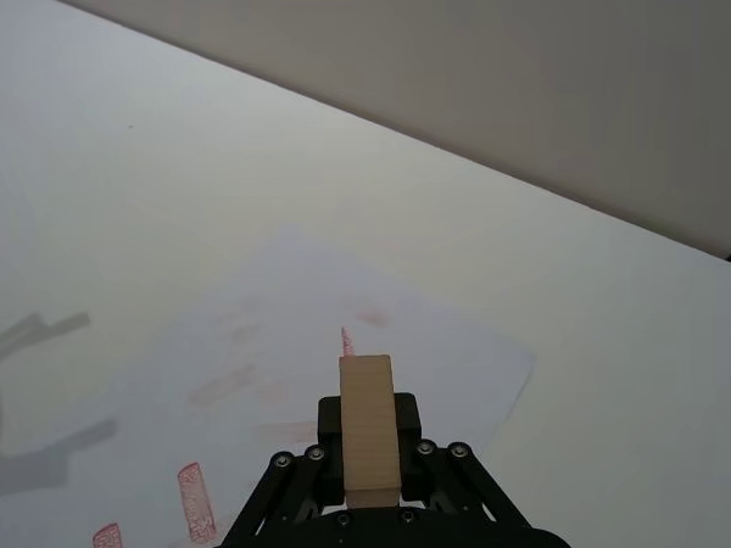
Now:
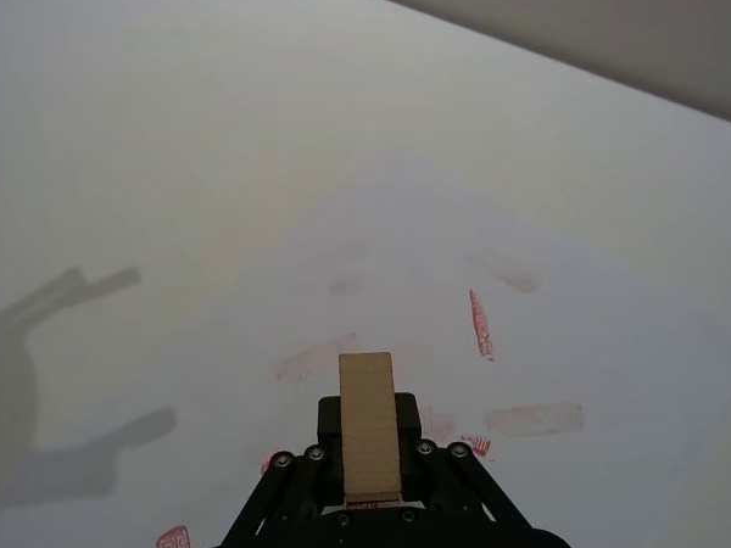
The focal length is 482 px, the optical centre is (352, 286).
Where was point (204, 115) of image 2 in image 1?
[149, 188]
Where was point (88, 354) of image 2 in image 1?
[48, 381]
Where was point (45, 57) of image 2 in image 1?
[12, 141]
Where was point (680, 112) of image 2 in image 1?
[518, 185]
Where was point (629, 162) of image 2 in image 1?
[478, 222]
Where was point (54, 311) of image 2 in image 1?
[19, 347]
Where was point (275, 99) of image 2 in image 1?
[208, 176]
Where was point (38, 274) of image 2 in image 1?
[6, 319]
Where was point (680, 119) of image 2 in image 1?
[517, 190]
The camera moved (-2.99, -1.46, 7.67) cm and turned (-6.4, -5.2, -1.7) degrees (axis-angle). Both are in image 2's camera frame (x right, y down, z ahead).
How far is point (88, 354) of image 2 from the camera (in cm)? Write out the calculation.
Same point in image 1: (48, 381)
Lens distortion: small
Without the rotation = (48, 381) rotated by (6.4, 5.2, 1.7) degrees = (108, 315)
Parallax in y = 315 - 354 = -39 px
Pixels from centre = 315 - 286 = 29 px
Depth = (focal length * move down - pixels from centre * move ahead) / parallax = (482 * (-1.46) - 29 * 7.67) / (-39) = (-703.72 - 222.43) / (-39) = -926.15 / (-39) = 23.7 cm
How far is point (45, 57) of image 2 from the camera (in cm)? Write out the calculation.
Same point in image 1: (12, 141)
Lens distortion: small
Without the rotation = (12, 141) rotated by (6.4, 5.2, 1.7) degrees = (67, 81)
Parallax in y = 81 - 57 = 24 px
Pixels from centre = 81 - 286 = -205 px
Depth = (focal length * move down - pixels from centre * move ahead) / parallax = (482 * (-1.46) - (-205) * 7.67) / 24 = (-703.72 - (-1572.35)) / 24 = 868.63 / 24 = 36.2 cm
